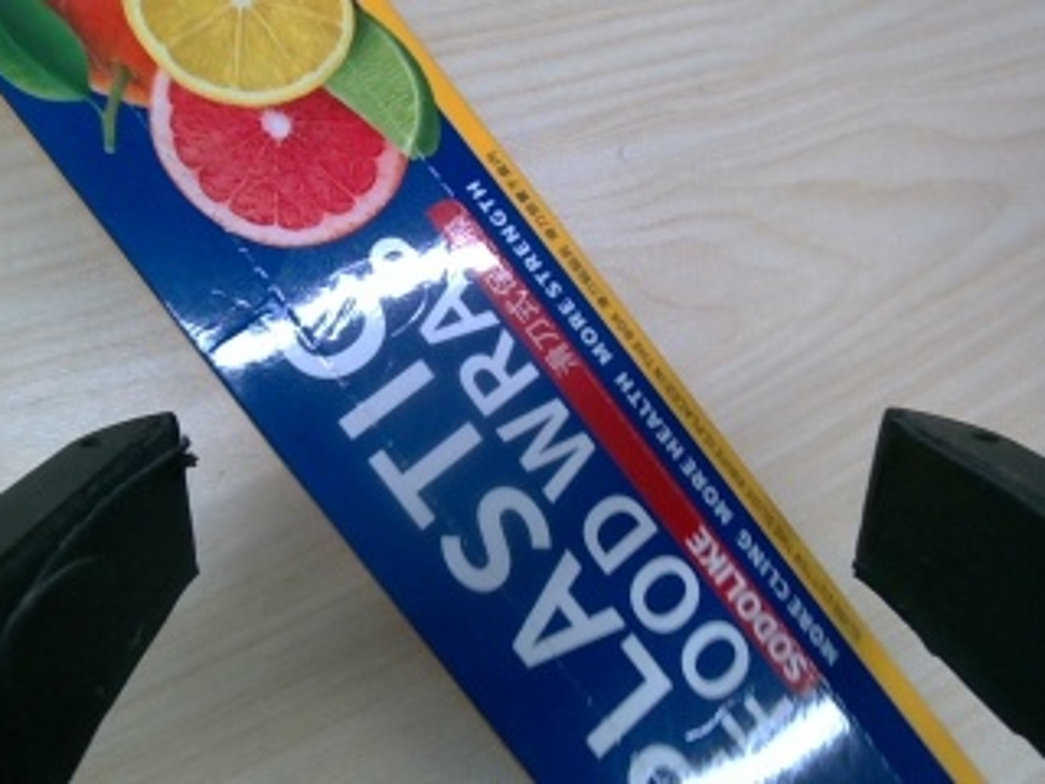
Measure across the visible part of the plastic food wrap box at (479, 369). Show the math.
Physical size: about 4.9 cm
Opposite edges: (315, 496), (600, 277)
Size in pixels = sqrt((600 - 315)^2 + (496 - 277)^2) = 359 px
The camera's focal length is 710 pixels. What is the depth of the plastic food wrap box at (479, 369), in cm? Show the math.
Distance from the camera = focal length * physical size / size in pixels = 710 * 4.9 / 359 = 9.7 cm
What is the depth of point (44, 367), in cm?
13.3
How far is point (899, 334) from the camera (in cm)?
17.9
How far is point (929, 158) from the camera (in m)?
0.19
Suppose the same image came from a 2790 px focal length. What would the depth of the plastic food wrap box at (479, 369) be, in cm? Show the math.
Distance from the camera = focal length * physical size / size in pixels = 2790 * 4.9 / 359 = 38.1 cm
